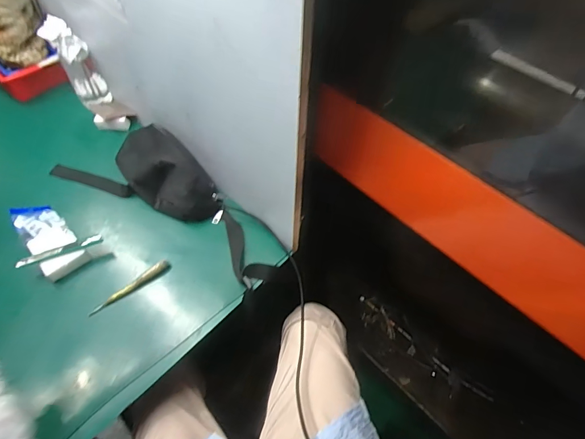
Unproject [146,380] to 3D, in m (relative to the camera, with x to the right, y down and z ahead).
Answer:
(-0.231, 0.255, 0.574)

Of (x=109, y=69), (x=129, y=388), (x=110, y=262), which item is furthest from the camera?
(x=109, y=69)

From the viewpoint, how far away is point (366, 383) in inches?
45.44

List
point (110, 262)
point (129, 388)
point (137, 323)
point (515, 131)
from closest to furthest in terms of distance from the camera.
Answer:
point (129, 388)
point (137, 323)
point (110, 262)
point (515, 131)

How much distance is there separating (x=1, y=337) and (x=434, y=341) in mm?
1114

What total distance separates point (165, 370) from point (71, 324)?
0.200m

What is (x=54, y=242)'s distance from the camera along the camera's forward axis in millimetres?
670

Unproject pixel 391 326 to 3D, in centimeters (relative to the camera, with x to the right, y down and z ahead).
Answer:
(33.2, 35.9, 120.4)

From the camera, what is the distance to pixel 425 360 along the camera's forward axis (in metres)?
1.160

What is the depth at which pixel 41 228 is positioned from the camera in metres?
0.693

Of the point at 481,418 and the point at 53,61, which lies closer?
the point at 53,61

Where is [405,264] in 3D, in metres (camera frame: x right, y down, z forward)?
(0.373, 0.151, 1.197)

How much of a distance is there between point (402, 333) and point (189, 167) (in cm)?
88.2

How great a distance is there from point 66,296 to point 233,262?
0.992ft

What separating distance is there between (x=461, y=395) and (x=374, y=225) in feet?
1.914

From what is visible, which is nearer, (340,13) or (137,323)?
(340,13)

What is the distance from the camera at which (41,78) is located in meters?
0.981

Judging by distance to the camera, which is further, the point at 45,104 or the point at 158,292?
the point at 45,104

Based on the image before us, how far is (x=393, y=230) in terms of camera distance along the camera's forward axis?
3.909ft

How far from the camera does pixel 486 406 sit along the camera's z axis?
107.9cm

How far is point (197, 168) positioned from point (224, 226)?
127mm

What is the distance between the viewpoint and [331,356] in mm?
659

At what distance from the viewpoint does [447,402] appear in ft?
3.651
